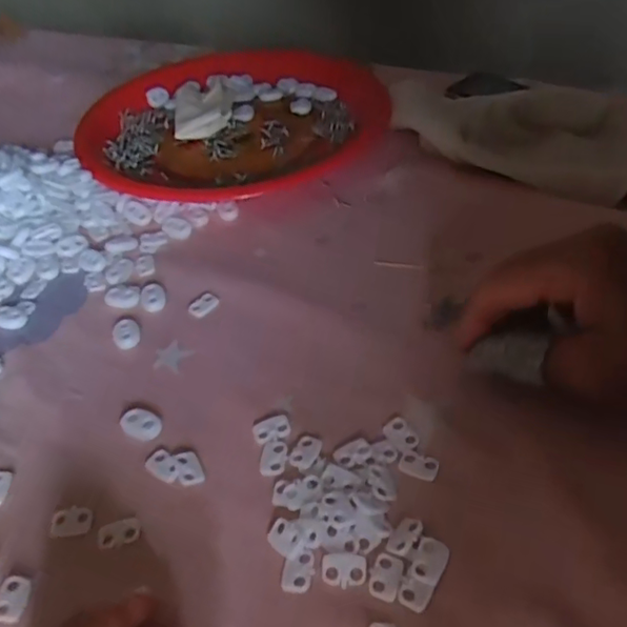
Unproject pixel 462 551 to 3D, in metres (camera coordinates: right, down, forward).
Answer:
(0.063, 0.100, 0.271)

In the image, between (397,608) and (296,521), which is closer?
(397,608)

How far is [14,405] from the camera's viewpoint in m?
0.35

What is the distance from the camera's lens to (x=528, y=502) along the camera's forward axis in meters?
0.28

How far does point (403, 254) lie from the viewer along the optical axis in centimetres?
41.9

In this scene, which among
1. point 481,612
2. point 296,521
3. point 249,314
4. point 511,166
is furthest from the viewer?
point 511,166

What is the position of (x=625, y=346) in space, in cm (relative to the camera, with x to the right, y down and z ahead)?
(13.6, 1.4, 28.1)

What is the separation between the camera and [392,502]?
29.1 cm

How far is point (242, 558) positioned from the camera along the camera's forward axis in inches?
11.01

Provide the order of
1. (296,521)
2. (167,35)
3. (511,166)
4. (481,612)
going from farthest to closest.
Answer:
(167,35), (511,166), (296,521), (481,612)

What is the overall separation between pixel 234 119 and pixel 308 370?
297 mm

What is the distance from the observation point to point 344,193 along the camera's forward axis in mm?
476

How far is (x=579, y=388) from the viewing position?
294mm

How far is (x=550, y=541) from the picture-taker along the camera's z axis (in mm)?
271

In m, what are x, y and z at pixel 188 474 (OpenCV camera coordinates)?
(-0.060, 0.078, 0.310)

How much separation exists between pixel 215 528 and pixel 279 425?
6.0 cm

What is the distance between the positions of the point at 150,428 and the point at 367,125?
0.33 meters

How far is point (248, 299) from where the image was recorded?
1.315ft

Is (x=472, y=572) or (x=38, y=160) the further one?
(x=38, y=160)

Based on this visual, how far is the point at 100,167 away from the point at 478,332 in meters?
0.32

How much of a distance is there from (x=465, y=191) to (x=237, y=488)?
0.829 ft

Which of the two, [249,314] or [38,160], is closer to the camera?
[249,314]

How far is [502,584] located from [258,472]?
11.9cm
